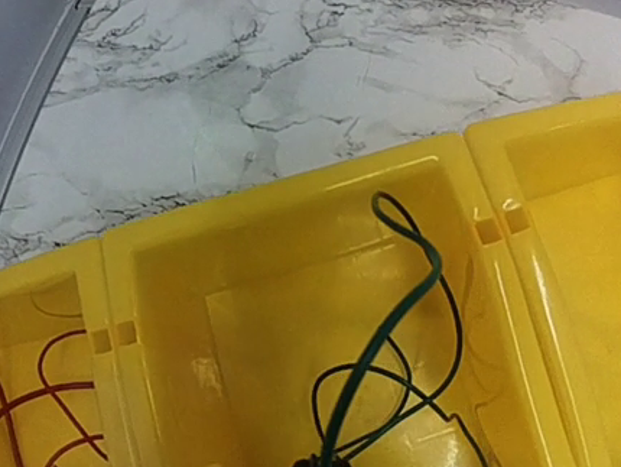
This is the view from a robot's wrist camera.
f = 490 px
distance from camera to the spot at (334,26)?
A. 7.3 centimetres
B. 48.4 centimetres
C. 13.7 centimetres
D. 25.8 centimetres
D

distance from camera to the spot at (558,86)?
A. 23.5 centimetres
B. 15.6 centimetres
A

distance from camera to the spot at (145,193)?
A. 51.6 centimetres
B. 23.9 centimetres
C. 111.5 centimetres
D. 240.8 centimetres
B

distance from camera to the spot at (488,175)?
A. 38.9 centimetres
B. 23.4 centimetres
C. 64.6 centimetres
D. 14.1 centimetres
D

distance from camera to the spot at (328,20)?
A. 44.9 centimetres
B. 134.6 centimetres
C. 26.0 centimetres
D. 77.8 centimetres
C

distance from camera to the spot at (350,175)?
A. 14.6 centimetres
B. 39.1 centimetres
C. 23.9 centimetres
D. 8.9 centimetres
A

